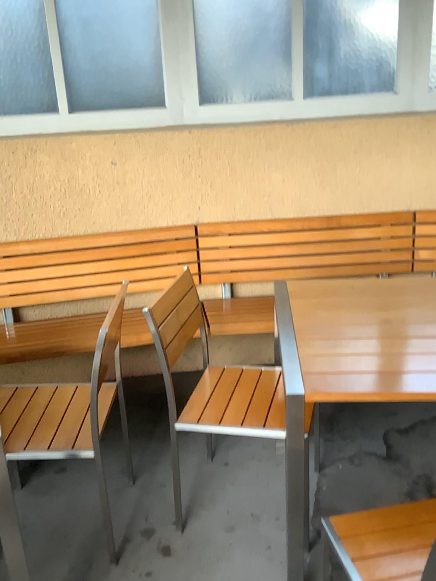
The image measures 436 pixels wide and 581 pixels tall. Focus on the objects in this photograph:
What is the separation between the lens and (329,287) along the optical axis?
2335mm

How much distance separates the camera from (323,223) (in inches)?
121

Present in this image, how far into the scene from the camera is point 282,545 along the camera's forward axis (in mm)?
2074

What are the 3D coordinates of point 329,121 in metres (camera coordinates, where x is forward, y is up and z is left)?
(2.97, 0.81, -0.54)

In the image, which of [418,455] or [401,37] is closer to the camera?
[418,455]

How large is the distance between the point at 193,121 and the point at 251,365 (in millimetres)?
1225

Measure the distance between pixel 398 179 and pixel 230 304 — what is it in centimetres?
106

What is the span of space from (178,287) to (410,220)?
1401 mm

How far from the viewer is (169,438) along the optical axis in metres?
2.74

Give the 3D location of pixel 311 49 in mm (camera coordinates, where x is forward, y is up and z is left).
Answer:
(3011, 1176, -458)

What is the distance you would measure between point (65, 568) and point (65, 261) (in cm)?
142

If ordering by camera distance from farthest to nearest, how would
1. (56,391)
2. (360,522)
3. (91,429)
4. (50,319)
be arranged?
1. (50,319)
2. (56,391)
3. (91,429)
4. (360,522)

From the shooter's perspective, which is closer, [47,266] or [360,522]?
[360,522]

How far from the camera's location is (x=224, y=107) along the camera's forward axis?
3058mm

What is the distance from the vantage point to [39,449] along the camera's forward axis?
6.11 feet

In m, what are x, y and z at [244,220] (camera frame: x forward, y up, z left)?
(3.08, 0.35, -0.14)

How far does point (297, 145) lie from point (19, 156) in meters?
1.31

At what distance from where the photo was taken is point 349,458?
2.49m

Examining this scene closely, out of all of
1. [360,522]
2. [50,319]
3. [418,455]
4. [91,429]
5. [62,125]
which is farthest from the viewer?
[62,125]

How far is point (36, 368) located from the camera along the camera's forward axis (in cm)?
281

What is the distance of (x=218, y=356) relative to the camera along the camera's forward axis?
317 cm

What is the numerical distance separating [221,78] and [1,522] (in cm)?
228

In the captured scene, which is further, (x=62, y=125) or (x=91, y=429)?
(x=62, y=125)
